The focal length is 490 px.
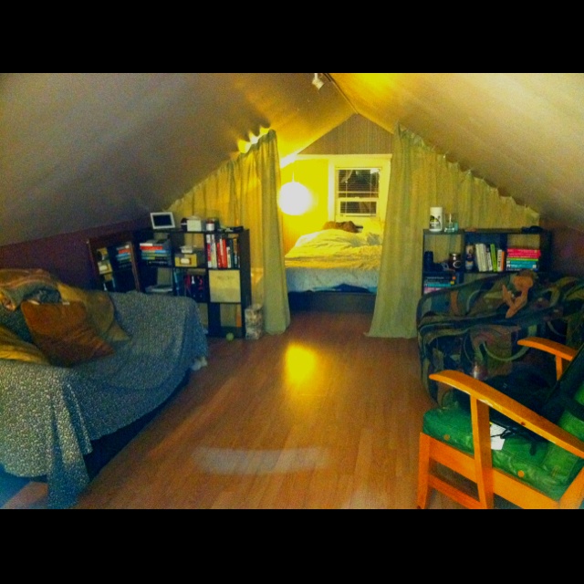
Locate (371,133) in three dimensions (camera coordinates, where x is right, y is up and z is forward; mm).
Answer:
(1115, 2211, 6848)

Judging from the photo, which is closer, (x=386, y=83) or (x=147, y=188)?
(x=386, y=83)

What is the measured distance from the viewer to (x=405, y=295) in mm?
4672

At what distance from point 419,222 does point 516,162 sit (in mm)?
1555

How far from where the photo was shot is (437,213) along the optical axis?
4426 millimetres

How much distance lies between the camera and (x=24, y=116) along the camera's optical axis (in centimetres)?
214

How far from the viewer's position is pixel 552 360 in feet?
9.55

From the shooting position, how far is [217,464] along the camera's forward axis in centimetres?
268

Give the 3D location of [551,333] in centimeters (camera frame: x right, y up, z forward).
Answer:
(160, -26, 303)

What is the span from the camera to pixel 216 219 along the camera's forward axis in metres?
4.80

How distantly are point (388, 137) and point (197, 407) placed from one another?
492 cm

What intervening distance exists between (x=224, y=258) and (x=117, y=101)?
236cm

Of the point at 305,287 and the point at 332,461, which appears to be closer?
the point at 332,461

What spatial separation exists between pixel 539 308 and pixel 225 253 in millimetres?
2751

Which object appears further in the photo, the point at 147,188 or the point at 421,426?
the point at 147,188

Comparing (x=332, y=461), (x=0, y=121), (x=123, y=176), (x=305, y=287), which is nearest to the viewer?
(x=0, y=121)

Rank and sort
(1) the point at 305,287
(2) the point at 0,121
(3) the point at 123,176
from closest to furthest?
1. (2) the point at 0,121
2. (3) the point at 123,176
3. (1) the point at 305,287

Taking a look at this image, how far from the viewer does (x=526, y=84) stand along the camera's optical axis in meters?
1.64

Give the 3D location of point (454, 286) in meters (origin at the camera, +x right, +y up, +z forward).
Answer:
(1.32, 0.04, 3.96)

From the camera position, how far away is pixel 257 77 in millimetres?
3195

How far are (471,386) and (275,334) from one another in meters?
3.06

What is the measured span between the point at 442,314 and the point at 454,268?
784mm

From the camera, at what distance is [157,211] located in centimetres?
496
